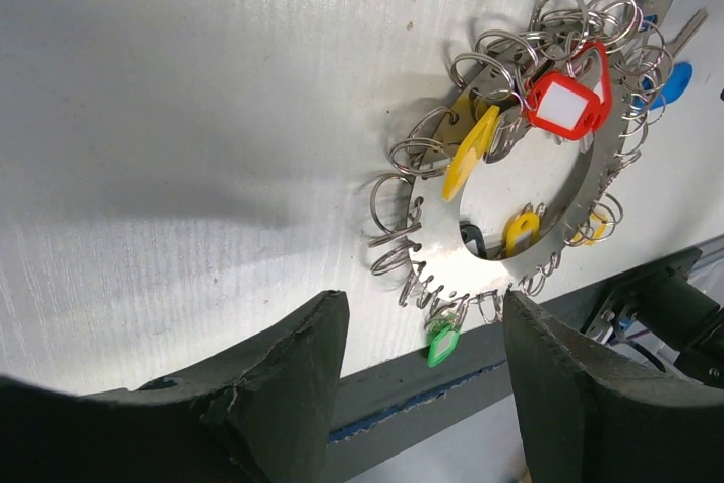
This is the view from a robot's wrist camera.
Which word wrongly describes where the green tag at 444,342 is relative to the red tag at 563,103, left or right? -> right
Would rotating the camera to the right push the yellow tag at 474,147 further from the centre of view? -> no
If this photo were flipped top-to-bottom, would the green tag at 444,342 be to the right or left of the red tag at 563,103? -> left
If someone wrongly assumed the green tag at 444,342 and the yellow tag at 474,147 were equally far from the camera, would they underestimate or overestimate how big the green tag at 444,342 is compared with the yellow tag at 474,147? -> underestimate
Someone says the green tag at 444,342 is nearer to the camera than the yellow tag at 474,147. Are they right? -> no
